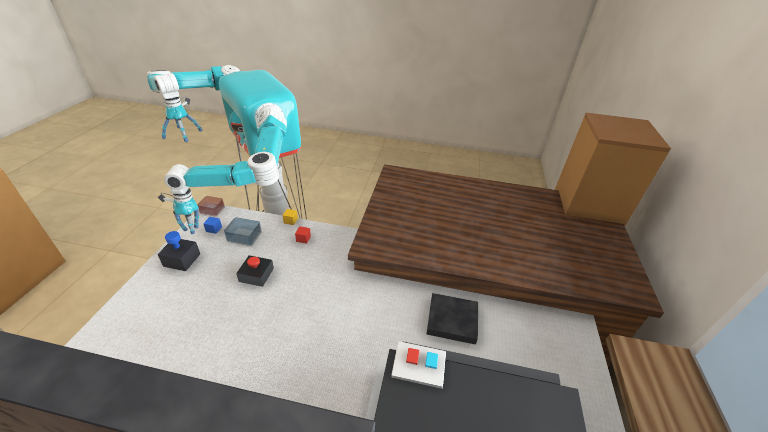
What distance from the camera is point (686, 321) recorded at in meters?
1.398

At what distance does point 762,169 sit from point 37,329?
3.347 metres

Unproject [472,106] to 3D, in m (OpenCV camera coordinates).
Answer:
(0.866, -1.072, 3.688)

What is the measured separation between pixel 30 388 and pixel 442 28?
11.812 ft

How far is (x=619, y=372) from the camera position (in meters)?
1.238

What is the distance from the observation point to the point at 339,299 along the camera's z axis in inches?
55.10

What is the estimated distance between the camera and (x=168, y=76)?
4.830 feet

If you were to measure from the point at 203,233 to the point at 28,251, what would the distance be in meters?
1.484

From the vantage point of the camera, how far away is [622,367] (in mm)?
1239

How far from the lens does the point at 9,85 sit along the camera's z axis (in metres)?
3.677

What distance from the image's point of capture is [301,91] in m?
3.960

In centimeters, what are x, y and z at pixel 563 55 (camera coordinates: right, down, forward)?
(155.1, -138.7, 325.6)

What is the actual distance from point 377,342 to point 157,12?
4151 millimetres

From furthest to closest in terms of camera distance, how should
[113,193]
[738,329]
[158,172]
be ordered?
[158,172] → [113,193] → [738,329]

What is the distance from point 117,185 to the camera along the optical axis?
125.29 inches

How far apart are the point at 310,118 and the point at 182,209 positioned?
9.803 ft

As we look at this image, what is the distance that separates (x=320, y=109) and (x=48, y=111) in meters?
2.946

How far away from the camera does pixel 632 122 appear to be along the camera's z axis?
1.603m

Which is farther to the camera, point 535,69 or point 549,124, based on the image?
point 549,124

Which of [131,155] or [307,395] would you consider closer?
[307,395]

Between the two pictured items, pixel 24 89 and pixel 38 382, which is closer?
pixel 38 382

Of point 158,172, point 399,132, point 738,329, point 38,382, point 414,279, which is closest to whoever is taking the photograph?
point 38,382

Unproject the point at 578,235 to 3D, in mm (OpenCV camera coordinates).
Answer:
(824, 83, 1597)
